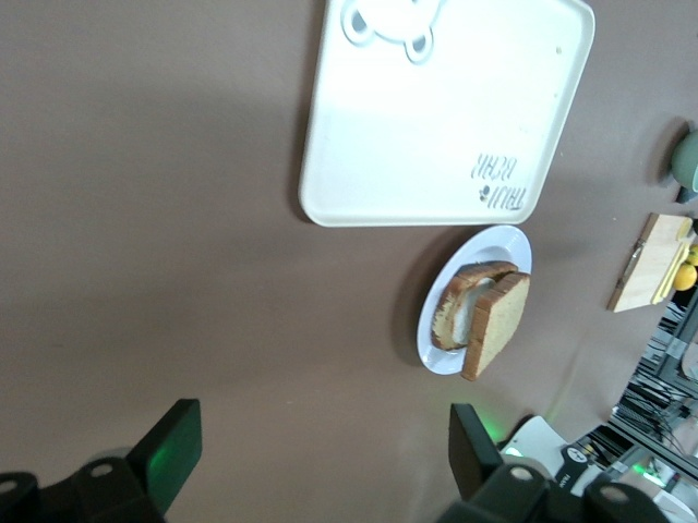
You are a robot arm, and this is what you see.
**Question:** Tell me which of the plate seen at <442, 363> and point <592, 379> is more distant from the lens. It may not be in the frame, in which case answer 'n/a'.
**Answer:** point <592, 379>

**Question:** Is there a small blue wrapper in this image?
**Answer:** nope

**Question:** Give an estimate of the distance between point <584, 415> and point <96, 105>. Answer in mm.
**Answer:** 1384

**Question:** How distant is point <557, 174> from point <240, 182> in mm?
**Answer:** 487

